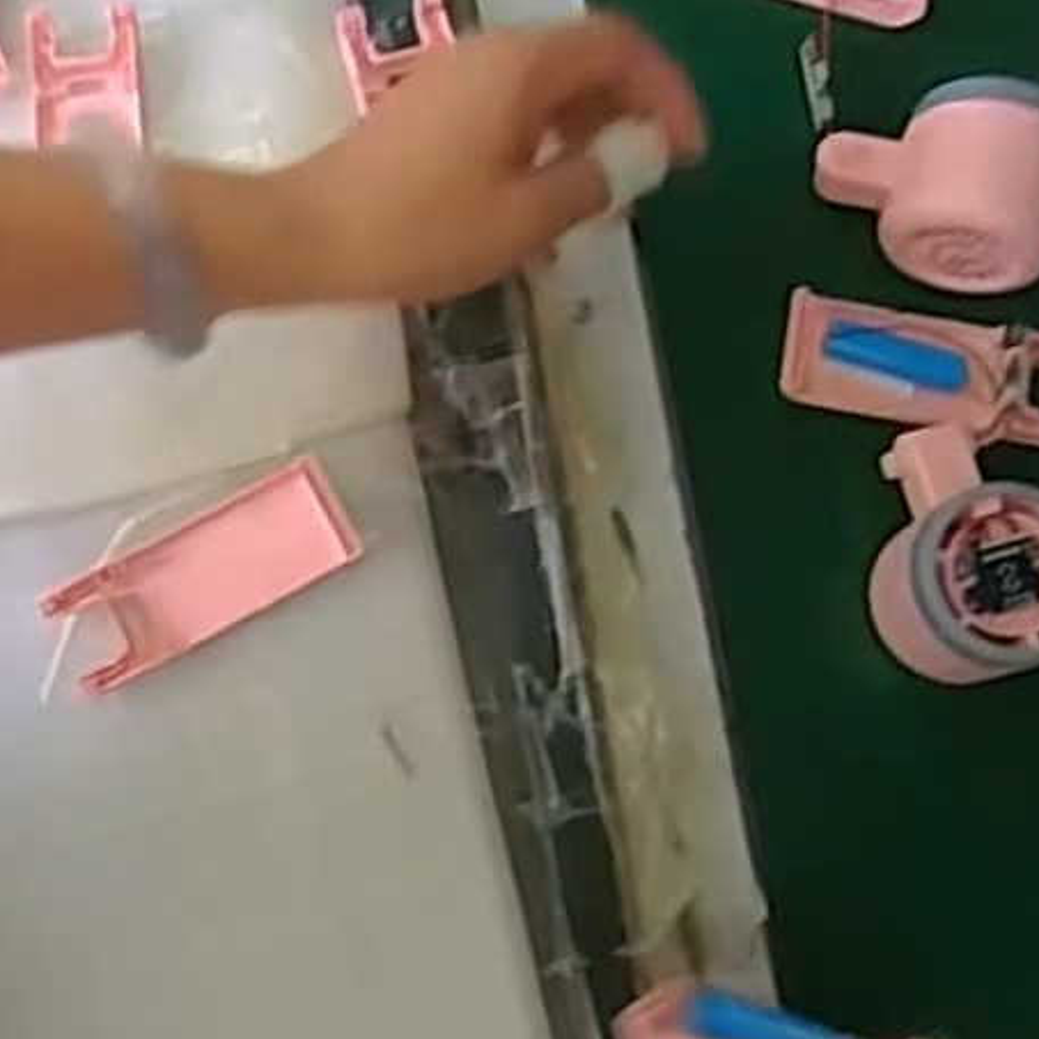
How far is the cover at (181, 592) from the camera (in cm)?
49.6
